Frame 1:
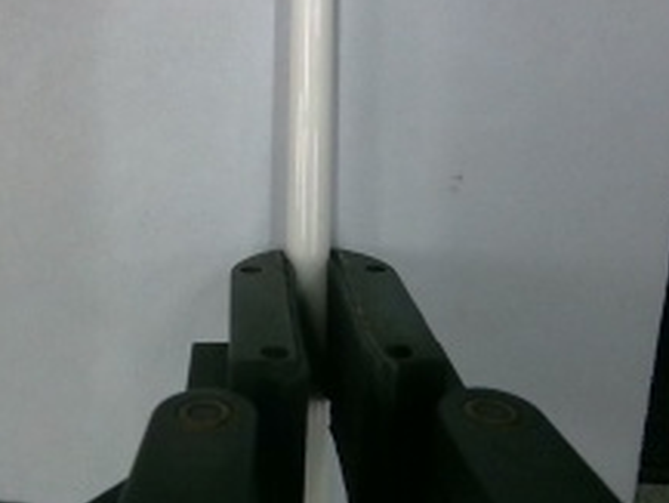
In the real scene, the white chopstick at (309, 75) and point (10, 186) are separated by 5.0 cm, point to point.
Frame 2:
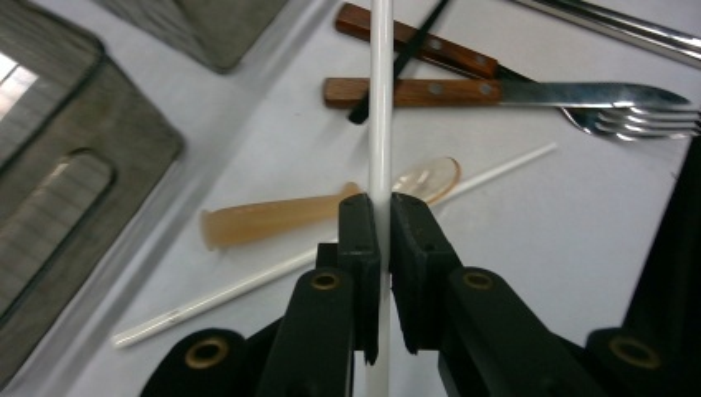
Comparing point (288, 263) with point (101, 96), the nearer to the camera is point (101, 96).
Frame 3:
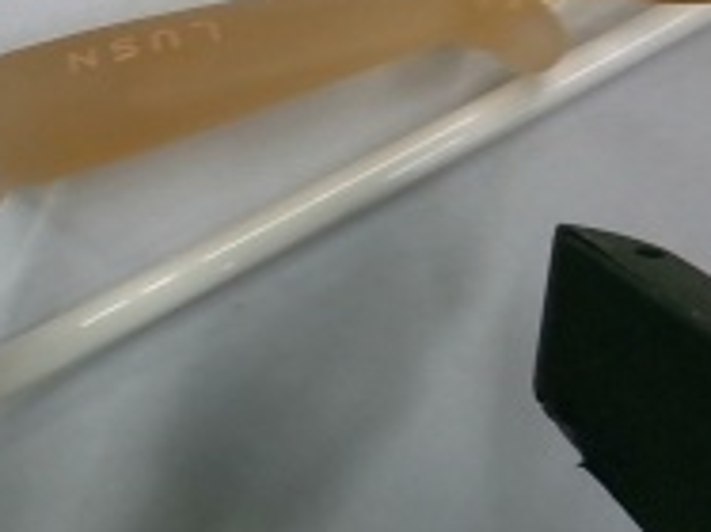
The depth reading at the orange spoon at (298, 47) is 11.2 cm.
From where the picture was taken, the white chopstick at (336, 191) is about 12.1 cm away.
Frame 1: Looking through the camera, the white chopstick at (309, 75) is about 10.2 cm away.
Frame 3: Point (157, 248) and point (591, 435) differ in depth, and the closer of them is point (591, 435).
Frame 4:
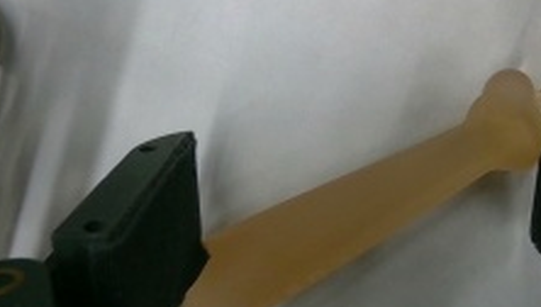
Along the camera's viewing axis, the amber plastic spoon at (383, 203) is 8.6 cm out.
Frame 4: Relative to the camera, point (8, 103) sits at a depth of 11.8 cm.
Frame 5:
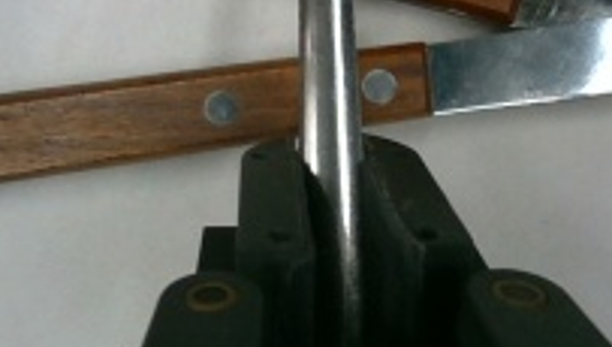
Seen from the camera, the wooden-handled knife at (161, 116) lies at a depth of 11.4 cm.
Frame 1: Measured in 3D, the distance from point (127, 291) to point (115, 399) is 1.9 cm.
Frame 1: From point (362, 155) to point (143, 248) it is 3.7 cm.
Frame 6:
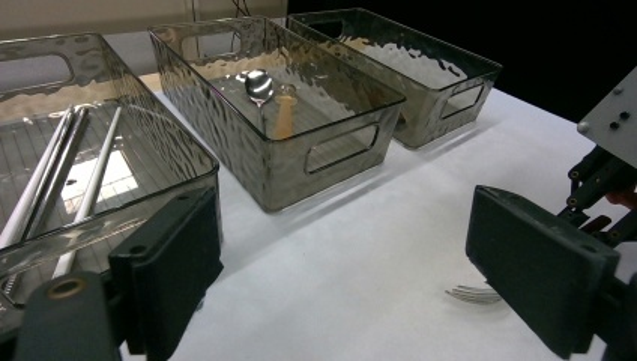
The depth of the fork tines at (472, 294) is 24.0 cm.
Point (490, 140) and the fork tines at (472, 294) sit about 24.9 cm from each other.
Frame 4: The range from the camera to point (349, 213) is 8.6 cm.
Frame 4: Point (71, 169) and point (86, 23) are 3.1 cm apart.
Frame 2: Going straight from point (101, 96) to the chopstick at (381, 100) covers 10.7 cm.
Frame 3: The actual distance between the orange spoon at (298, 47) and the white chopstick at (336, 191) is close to 2.2 cm.
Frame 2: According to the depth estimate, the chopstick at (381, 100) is 8.9 cm from the camera.
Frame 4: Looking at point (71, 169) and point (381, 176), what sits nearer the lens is point (381, 176).
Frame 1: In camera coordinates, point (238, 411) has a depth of 6.3 cm.
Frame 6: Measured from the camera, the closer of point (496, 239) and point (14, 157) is point (496, 239).
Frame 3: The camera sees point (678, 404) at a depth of 8.4 cm.
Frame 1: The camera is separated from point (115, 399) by 10.7 cm.
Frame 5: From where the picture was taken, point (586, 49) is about 11.8 cm away.
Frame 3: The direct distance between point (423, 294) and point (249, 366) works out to 2.7 cm.
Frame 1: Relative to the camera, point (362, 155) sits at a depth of 10.5 cm.
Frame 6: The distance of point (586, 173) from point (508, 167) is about 11.9 cm.
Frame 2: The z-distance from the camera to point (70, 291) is 16.8 cm.
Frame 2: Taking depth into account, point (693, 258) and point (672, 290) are 2.3 cm apart.
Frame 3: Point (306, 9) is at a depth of 11.3 cm.
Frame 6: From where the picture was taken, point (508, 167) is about 37.6 cm away.
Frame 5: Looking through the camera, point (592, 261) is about 13.0 cm away.
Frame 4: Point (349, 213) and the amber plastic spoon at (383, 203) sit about 0.6 cm from each other.
